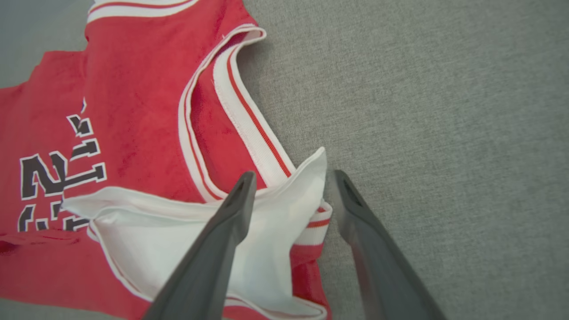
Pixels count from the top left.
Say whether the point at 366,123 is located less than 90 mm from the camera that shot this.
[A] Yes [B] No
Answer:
[B]
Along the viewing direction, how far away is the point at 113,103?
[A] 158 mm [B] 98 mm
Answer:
[A]
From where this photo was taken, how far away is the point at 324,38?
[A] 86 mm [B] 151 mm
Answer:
[B]
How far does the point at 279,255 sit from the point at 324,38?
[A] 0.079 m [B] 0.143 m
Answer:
[B]
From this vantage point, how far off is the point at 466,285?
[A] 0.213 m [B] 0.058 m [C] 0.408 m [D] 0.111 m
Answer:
[D]
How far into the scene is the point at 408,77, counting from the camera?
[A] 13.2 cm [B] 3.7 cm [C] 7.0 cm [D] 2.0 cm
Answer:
[A]
